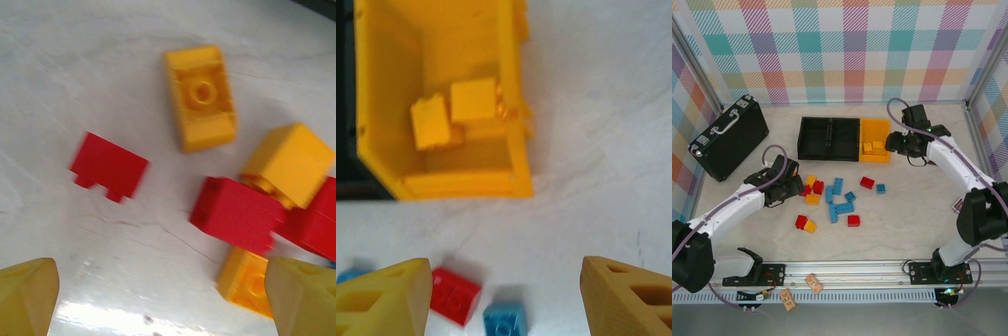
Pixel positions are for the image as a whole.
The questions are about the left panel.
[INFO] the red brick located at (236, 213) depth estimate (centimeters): 15
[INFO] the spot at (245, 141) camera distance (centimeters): 18
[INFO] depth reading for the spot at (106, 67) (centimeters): 17
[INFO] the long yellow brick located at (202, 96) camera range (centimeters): 16
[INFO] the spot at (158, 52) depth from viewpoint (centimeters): 17
